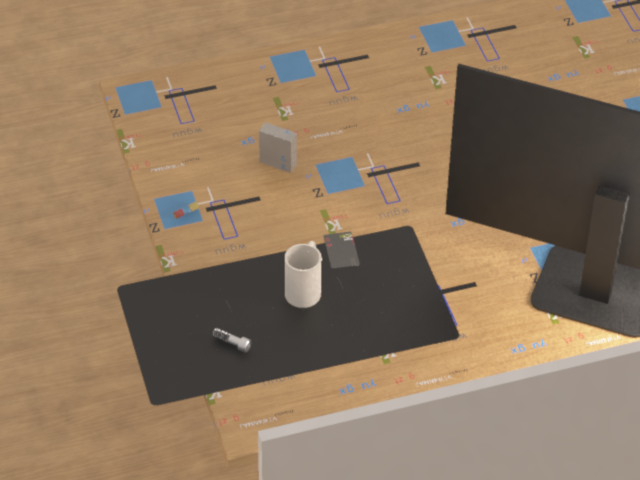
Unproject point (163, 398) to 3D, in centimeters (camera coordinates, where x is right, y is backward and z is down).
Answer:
(-27.5, -358.8, 27.9)

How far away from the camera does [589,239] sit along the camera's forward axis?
11.911 ft

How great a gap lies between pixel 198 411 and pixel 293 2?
4.624ft

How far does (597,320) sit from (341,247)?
499 millimetres

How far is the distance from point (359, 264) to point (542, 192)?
390 millimetres

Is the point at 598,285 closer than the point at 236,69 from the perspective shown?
Yes

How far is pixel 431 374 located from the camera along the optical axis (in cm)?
363.1

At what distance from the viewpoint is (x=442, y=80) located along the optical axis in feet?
13.599

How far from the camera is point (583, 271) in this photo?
12.123ft

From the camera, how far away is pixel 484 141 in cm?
359.3

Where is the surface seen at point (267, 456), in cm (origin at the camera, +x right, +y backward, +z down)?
(-7.9, -307.2, 32.6)

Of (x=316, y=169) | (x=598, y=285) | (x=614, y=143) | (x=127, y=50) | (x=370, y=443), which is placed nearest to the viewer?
(x=370, y=443)

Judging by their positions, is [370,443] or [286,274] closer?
[370,443]

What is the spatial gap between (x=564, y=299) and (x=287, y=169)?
0.609 meters

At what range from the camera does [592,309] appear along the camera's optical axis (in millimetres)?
3724

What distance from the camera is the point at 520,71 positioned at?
416.5 cm

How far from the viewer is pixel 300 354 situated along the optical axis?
365.9 centimetres
